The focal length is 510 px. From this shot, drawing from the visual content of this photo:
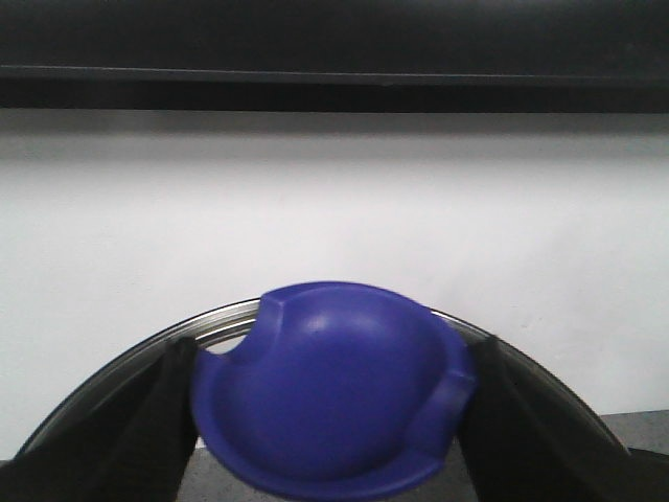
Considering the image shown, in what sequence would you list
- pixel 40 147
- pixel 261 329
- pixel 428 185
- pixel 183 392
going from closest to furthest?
1. pixel 183 392
2. pixel 261 329
3. pixel 40 147
4. pixel 428 185

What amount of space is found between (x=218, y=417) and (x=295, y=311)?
0.034 meters

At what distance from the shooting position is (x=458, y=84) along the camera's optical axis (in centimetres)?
30.0

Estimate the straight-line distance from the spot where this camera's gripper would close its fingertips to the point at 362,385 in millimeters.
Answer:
7

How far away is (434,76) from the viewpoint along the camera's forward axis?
0.298 meters

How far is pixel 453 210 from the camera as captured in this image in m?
0.409

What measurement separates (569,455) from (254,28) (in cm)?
27.8

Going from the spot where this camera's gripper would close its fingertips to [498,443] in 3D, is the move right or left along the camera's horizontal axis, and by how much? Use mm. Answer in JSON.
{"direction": "right", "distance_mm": 29}

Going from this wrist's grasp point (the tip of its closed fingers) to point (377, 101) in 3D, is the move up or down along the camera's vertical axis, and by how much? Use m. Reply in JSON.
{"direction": "up", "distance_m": 0.108}

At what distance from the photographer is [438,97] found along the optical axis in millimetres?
304

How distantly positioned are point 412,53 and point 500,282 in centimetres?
22.3

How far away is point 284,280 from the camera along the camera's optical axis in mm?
410

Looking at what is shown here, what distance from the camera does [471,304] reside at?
0.445 m

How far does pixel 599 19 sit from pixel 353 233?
21.8 centimetres

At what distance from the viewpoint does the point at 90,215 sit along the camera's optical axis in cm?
36.8

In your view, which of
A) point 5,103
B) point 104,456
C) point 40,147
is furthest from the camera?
point 40,147

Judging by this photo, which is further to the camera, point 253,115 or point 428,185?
point 428,185

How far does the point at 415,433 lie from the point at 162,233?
1.044ft

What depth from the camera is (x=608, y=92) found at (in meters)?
0.318

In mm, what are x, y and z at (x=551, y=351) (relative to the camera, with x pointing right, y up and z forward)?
(198, -111, 476)

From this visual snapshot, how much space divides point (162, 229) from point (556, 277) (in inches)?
12.85

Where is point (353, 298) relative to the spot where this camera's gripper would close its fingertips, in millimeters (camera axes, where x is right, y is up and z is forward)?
(5, 16, 13)

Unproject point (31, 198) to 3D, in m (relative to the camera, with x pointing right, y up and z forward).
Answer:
(-0.208, 0.022, 0.358)

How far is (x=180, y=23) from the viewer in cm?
29.0

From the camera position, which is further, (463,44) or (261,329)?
(463,44)

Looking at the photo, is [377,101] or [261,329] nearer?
[261,329]

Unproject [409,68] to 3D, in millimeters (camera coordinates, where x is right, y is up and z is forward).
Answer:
(43, 93, 299)
